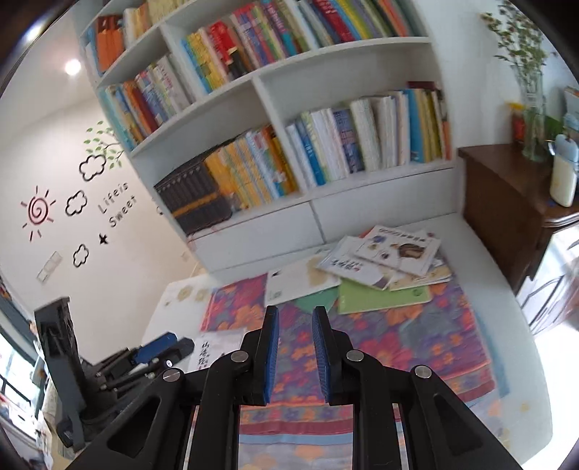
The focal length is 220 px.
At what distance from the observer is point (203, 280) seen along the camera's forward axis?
2.893 ft

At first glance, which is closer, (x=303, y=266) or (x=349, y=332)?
(x=349, y=332)

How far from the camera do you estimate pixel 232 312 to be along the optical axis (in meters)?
0.665

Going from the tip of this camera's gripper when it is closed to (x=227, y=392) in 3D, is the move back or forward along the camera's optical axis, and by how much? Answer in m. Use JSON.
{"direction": "back", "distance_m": 0.070}

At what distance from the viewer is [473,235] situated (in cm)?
52.6

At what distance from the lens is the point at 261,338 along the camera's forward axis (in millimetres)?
91

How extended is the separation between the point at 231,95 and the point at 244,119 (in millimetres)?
105

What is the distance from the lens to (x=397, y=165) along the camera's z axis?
0.605 metres

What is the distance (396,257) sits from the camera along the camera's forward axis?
1.819 feet

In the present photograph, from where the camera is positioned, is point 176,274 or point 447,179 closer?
point 447,179

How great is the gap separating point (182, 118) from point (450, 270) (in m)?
0.882

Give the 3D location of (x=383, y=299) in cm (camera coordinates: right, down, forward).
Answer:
(22.2, 10.6, 50.2)

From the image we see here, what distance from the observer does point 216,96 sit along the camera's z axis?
47.6cm

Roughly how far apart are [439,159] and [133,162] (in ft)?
3.354

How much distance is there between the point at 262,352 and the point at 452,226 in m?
0.752

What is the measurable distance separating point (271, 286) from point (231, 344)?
219 mm

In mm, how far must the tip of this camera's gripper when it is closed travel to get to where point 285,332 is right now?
446

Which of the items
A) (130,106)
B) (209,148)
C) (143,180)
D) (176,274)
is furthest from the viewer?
(176,274)

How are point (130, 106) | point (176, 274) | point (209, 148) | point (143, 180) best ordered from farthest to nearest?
point (176, 274) → point (209, 148) → point (143, 180) → point (130, 106)

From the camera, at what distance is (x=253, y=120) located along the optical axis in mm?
670

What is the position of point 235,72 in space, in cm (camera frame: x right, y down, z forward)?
(-15.2, -49.5, 43.7)

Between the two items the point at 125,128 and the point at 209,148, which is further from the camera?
the point at 209,148

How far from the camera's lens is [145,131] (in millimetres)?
525

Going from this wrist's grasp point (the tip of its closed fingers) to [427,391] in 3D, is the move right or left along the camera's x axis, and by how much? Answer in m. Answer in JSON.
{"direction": "right", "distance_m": 0.045}

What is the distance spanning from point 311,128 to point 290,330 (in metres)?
0.554

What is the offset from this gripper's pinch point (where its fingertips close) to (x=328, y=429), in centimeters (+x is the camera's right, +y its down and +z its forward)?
(7.0, 30.0, 20.2)

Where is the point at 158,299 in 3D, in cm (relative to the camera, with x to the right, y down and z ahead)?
(-120.1, 39.9, 172.5)
